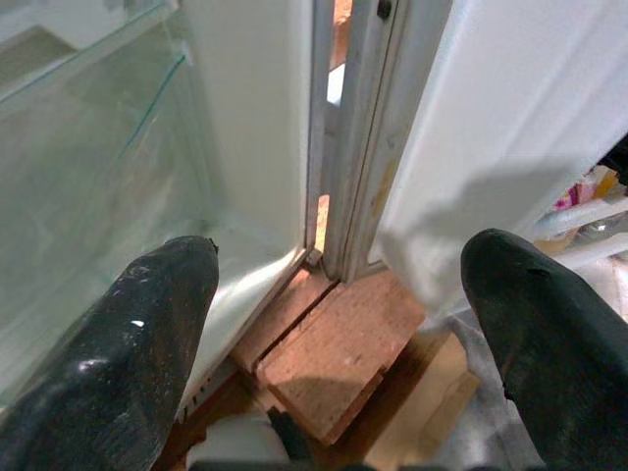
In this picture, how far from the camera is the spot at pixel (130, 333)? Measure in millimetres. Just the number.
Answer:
61
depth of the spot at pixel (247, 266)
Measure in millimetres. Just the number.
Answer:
421
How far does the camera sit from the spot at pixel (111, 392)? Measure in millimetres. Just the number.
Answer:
57
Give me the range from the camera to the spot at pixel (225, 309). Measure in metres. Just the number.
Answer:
0.400
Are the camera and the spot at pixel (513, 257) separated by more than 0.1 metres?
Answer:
no
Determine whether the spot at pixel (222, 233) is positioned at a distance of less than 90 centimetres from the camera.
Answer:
yes
